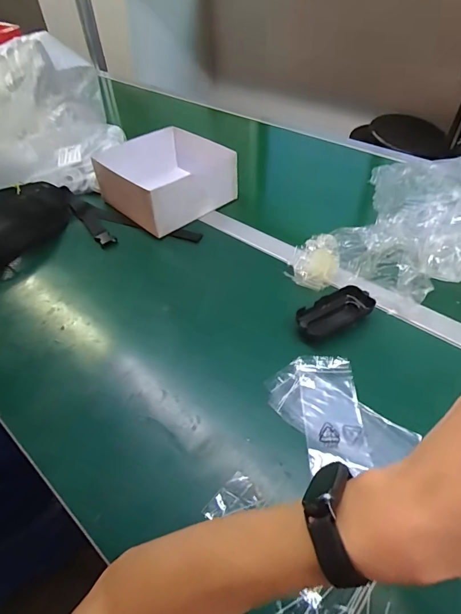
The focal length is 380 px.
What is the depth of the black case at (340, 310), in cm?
52.8
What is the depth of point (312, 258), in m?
0.550
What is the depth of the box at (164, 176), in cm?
74.8
